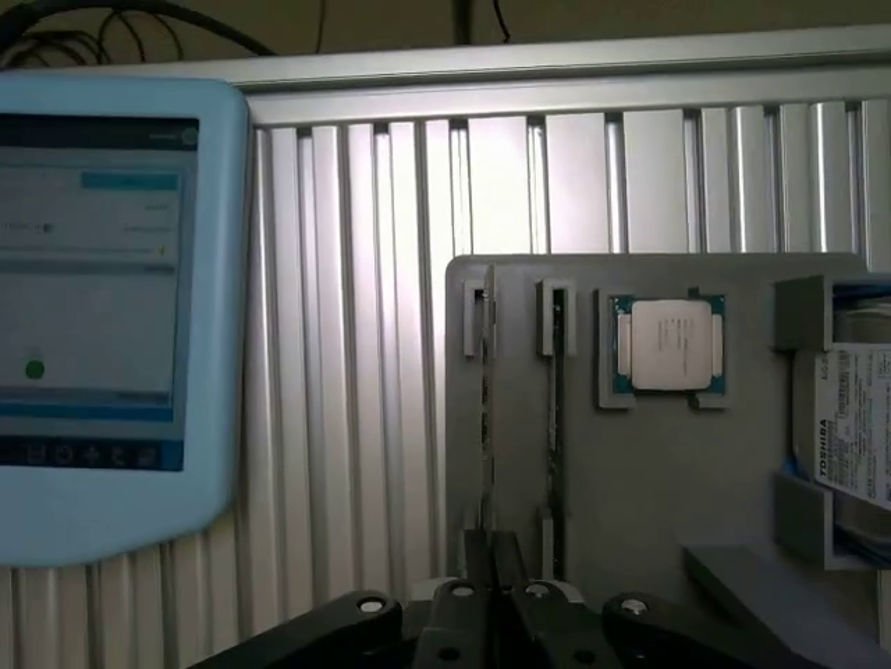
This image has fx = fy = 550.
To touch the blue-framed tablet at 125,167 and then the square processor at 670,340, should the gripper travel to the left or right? right
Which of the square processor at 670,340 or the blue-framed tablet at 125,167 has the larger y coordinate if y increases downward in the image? the square processor
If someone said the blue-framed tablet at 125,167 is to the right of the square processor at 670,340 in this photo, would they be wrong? yes
